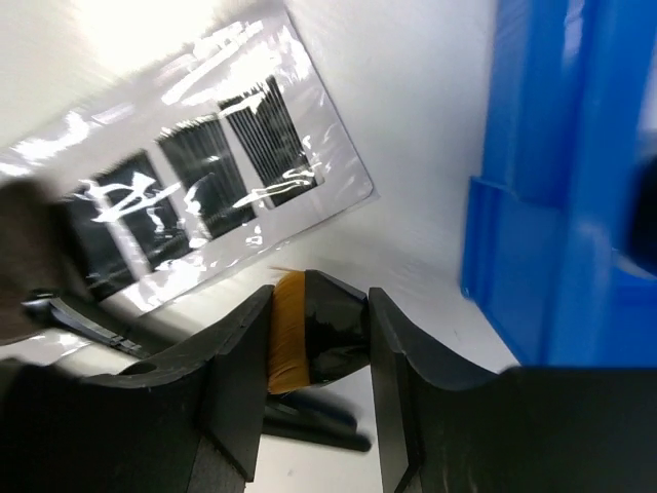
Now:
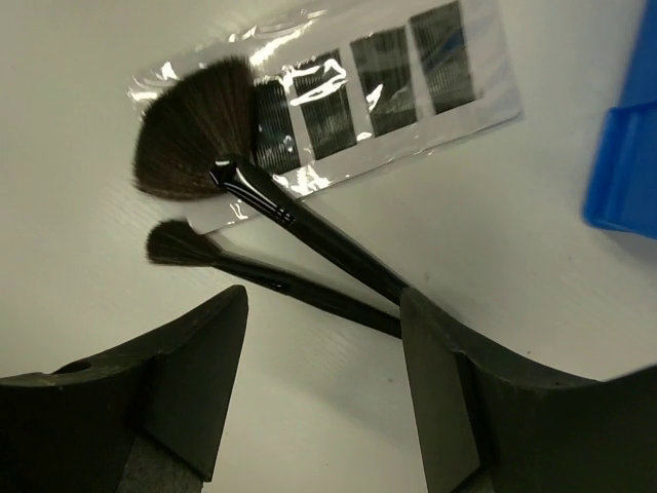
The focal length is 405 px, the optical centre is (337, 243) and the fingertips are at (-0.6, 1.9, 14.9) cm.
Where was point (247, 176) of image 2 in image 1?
[71, 308]
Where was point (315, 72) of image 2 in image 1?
[123, 180]
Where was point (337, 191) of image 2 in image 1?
[185, 301]
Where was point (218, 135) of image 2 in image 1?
[22, 271]
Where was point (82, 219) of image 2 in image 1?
out of view
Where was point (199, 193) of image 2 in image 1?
[18, 336]
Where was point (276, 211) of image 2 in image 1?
[114, 339]
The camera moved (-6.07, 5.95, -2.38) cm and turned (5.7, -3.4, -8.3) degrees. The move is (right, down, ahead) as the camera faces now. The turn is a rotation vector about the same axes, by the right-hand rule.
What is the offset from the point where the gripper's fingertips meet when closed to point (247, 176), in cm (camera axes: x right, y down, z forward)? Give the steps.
Match in image 1: (71, 308)
Lens distortion: small
Without the rotation = (71, 308) rotated by (-5.7, 3.4, 8.3) degrees = (91, 310)
Parallax in x = 91 - 247 = -156 px
Pixels from centre = 91 - 337 = -246 px
Depth = (focal length × move right - pixels from centre × move ahead) / parallax = (405 × (-6.07) - (-246) × (-2.38)) / (-156) = (-2458.35 - 585.48) / (-156) = -3043.83 / (-156) = 19.5 cm
Right of the camera = (x - centre x) × depth / focal length = (247 - 337) × 19.5 / 405 = -4.3 cm
Down from the camera = (y - centre y) × depth / focal length = (176 - 243) × 19.5 / 405 = -3.2 cm
Offset = (right, down, depth) - fingertips = (-4.3, -3.2, 19.5) - (-0.6, 1.9, 14.9) = (-3.7, -5.1, 4.6) cm
If I closed now, would that point be between the fingertips? no
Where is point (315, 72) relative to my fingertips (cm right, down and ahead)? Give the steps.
Match in image 1: (123, 180)
Lens distortion: small
Without the rotation = (123, 180) rotated by (-5.7, 3.4, 8.3) degrees = (163, 195)
Parallax in x = 163 - 315 = -152 px
Pixels from centre = 163 - 337 = -174 px
Depth = (focal length × move right - pixels from centre × move ahead) / parallax = (405 × (-6.07) - (-174) × (-2.38)) / (-152) = (-2458.35 - 414.12) / (-152) = -2872.47 / (-152) = 18.9 cm
Right of the camera = (x - centre x) × depth / focal length = (315 - 337) × 18.9 / 405 = -1.0 cm
Down from the camera = (y - centre y) × depth / focal length = (72 - 243) × 18.9 / 405 = -8.0 cm
Offset = (right, down, depth) - fingertips = (-1.0, -8.0, 18.9) - (-0.6, 1.9, 14.9) = (-0.4, -9.9, 4.0) cm
If I closed now, would that point be between the fingertips? no
